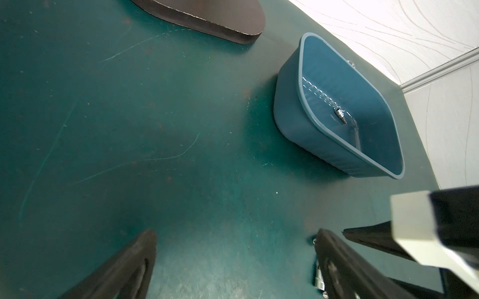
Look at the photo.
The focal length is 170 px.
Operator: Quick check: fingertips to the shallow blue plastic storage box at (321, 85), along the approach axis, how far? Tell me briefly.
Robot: 26.5 centimeters along the approach axis.
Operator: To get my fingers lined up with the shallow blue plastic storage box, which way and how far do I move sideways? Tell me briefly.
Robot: Probably 15.8 centimeters to the right.
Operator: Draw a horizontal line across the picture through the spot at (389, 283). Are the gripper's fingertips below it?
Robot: No.
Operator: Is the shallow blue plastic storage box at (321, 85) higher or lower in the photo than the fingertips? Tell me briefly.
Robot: The shallow blue plastic storage box at (321, 85) is higher in the photo.
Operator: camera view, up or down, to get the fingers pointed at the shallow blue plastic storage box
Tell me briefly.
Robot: Up.
